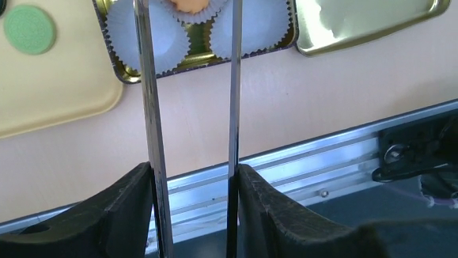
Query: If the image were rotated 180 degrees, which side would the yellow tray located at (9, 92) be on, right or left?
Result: Right.
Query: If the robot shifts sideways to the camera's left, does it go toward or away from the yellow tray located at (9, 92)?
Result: Toward.
